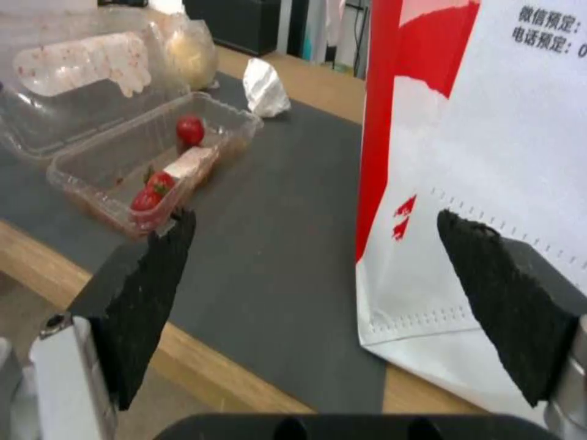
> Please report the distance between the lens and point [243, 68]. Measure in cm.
Roughly 60.5 centimetres
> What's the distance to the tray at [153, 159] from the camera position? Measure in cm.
Roughly 30.9 centimetres
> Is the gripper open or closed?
The gripper is open.
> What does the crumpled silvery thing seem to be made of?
It seems to be made of foil.
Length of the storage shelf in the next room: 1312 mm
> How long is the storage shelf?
1312 mm
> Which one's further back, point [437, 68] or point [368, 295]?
Point [368, 295]
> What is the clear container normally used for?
Holding food
